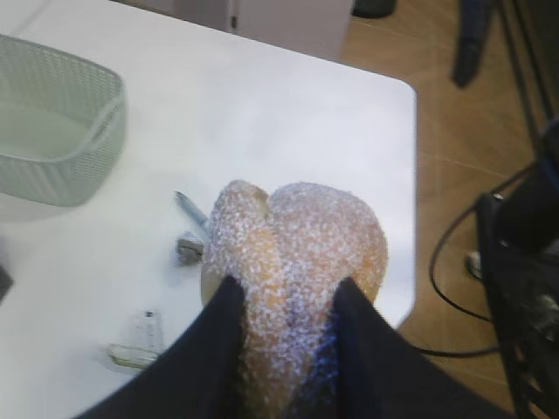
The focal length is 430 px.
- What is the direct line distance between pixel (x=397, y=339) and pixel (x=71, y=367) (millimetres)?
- 380 millimetres
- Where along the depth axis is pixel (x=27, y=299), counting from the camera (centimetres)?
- 41.0 centimetres
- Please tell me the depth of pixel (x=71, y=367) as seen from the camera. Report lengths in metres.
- 0.380 metres
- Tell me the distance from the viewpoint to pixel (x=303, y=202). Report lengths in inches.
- 4.9 inches
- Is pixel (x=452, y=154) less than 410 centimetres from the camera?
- yes
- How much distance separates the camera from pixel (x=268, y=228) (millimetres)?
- 116 millimetres
